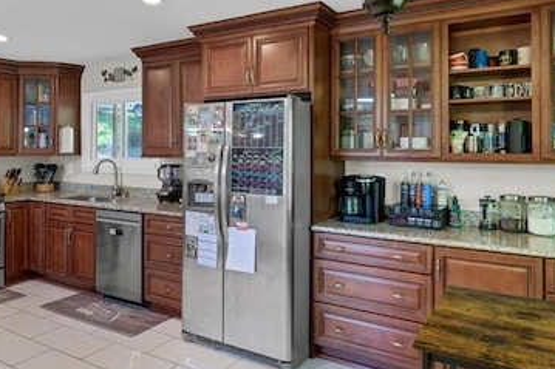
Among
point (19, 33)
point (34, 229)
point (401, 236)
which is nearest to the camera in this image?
point (401, 236)

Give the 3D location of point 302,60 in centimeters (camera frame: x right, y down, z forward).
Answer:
(17, -90, 306)

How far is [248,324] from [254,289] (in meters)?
0.26

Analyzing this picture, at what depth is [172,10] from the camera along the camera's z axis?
3.00 meters

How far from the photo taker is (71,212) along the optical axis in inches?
174

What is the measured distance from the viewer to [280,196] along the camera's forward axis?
294 cm

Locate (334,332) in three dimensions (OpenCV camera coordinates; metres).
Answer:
(0.39, 1.01, 3.13)

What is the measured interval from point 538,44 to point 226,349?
2958 millimetres

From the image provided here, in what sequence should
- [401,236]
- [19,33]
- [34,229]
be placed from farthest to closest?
[34,229]
[19,33]
[401,236]

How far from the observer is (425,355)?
4.73ft

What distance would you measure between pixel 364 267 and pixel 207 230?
1138 mm

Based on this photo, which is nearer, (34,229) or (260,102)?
(260,102)

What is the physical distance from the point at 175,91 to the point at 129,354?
7.41 ft

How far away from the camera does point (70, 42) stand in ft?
12.9

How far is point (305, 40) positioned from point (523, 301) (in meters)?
2.08

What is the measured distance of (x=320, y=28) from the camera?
3.11m

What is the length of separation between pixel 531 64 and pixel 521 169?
727 millimetres

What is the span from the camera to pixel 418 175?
3.38 m

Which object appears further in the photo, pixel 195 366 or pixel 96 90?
pixel 96 90

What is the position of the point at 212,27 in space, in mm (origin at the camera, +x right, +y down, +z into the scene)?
(-523, -1264, 3313)

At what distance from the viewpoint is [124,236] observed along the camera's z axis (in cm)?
402

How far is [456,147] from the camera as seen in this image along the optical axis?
3.04 metres

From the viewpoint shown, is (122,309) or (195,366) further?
(122,309)
